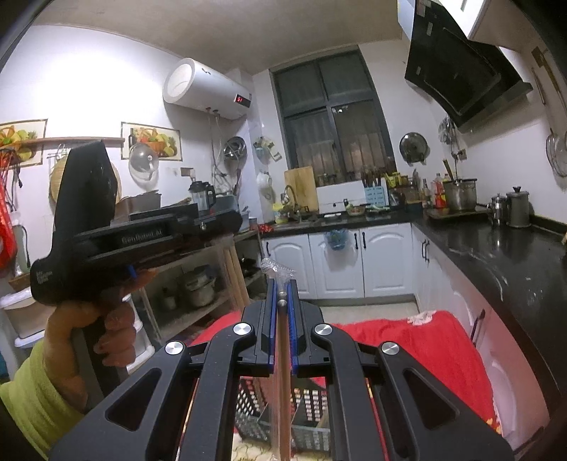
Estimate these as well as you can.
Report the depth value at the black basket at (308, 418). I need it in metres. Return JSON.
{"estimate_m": 0.28}
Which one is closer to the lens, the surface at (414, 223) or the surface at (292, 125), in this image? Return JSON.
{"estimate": "surface at (414, 223)"}
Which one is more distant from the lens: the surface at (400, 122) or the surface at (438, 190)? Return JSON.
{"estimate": "surface at (400, 122)"}
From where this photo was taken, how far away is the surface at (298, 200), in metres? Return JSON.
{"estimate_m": 2.28}
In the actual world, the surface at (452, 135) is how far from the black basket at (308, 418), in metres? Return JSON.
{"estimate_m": 2.06}
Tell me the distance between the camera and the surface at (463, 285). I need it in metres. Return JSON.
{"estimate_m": 0.50}
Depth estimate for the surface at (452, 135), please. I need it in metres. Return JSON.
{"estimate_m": 1.27}
